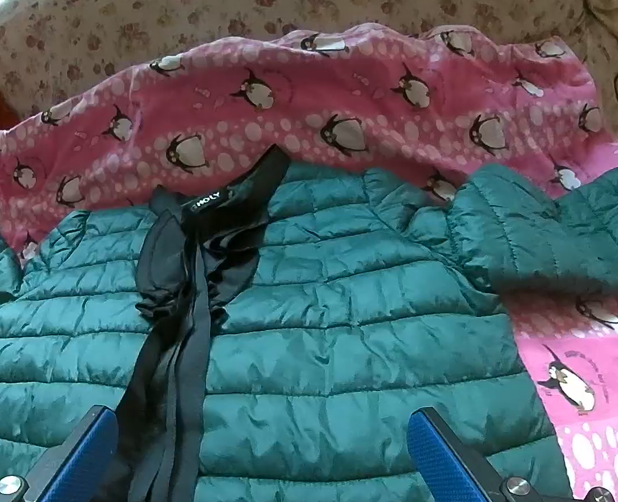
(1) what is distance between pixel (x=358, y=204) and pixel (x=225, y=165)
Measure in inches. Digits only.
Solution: 6.9
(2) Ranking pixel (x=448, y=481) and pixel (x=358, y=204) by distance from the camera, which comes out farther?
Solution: pixel (x=358, y=204)
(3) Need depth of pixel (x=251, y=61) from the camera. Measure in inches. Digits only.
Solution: 14.7
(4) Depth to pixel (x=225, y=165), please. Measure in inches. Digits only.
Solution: 16.5
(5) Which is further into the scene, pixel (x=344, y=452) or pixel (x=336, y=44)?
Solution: pixel (x=336, y=44)
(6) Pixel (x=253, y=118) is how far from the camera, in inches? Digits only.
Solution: 16.0
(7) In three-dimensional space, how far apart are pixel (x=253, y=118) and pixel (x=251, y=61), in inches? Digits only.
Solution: 2.8
